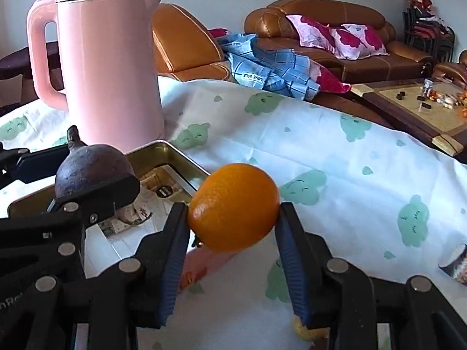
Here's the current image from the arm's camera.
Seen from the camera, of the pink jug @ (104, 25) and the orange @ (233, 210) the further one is the pink jug.
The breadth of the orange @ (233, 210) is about 3.7 centimetres.
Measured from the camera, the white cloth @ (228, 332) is 18.5 centimetres away.
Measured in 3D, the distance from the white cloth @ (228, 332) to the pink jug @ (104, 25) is 32.7 centimetres.
